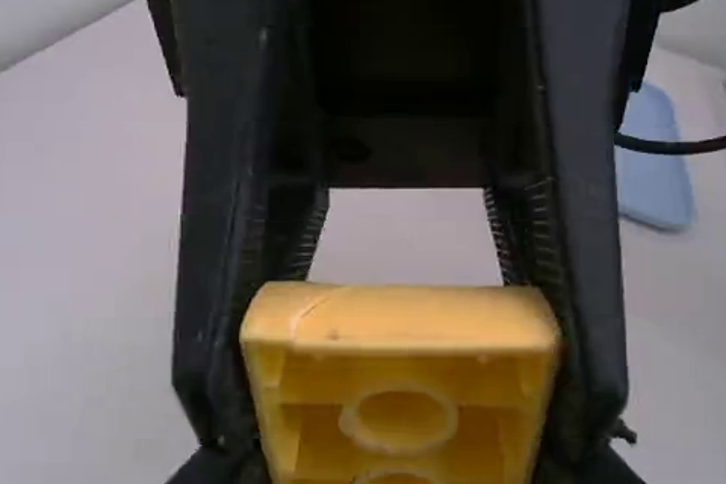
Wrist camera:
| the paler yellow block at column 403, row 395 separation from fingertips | 3.4 cm |
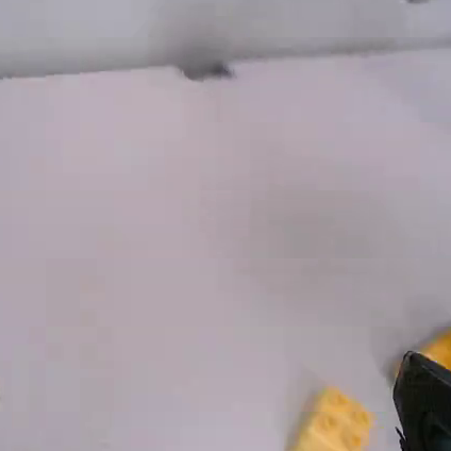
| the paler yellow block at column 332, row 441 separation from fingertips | 18.8 cm |
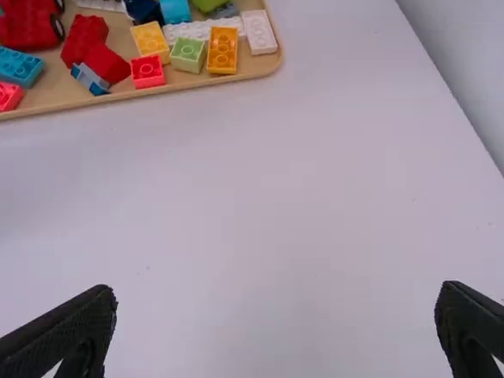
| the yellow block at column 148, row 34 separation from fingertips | 37.7 cm |
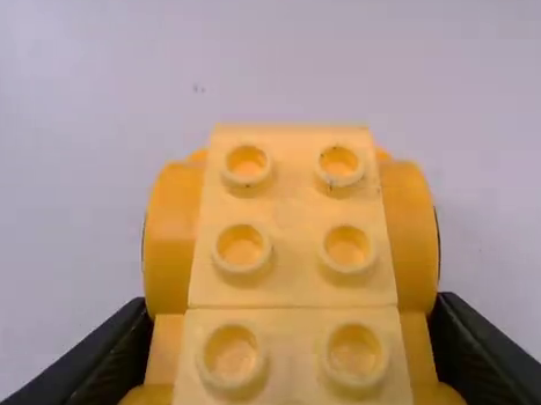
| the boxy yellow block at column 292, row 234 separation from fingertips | 3.3 cm |
